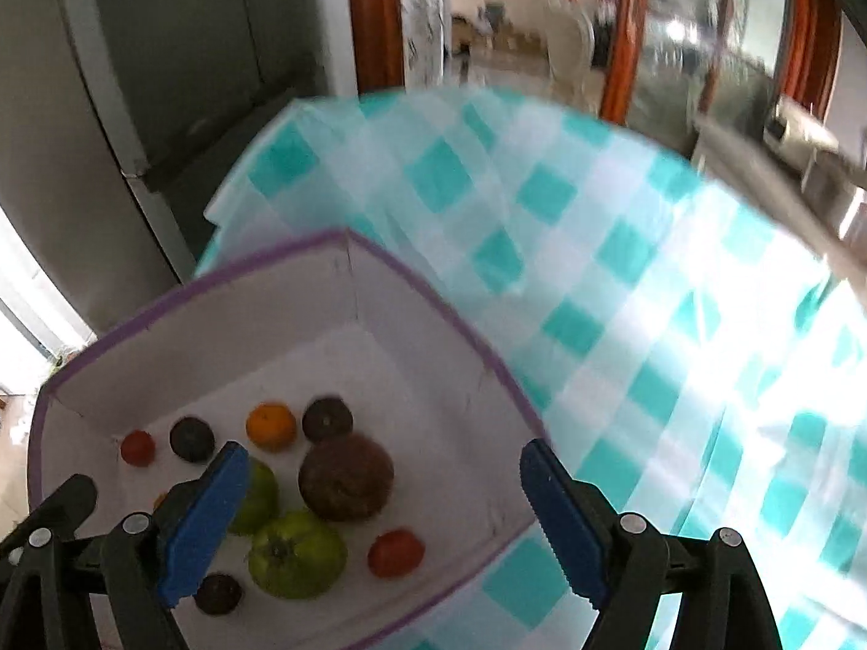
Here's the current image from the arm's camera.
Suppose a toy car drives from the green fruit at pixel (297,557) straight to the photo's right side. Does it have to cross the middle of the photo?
Yes.

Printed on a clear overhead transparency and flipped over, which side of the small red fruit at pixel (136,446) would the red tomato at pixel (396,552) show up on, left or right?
Left.

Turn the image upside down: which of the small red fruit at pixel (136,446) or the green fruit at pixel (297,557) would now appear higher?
The green fruit.

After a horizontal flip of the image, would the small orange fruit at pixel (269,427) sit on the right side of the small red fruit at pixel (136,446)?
No.

